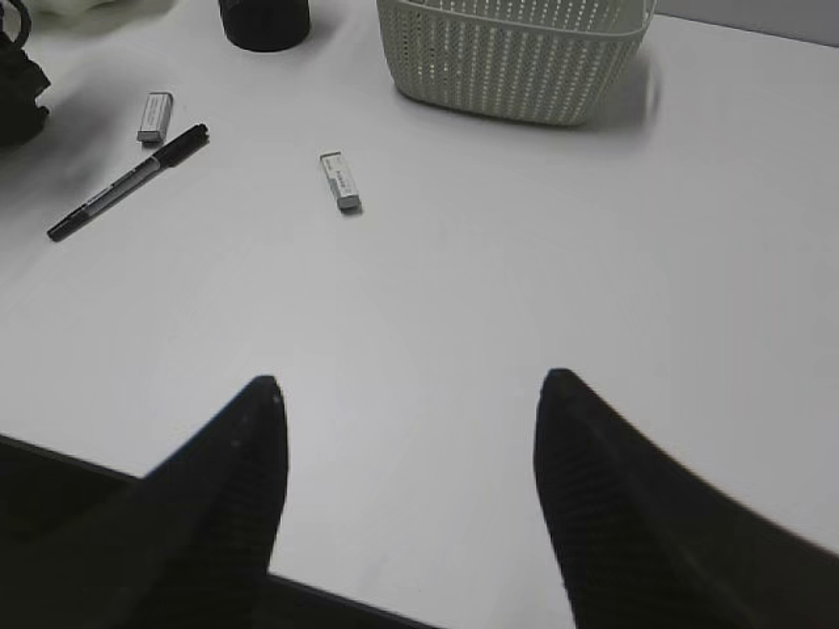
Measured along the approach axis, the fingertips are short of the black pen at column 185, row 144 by 38.6cm.
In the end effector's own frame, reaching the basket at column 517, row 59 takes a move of 8.1cm to the right, 3.2cm up and 39.4cm forward.
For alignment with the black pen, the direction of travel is left.
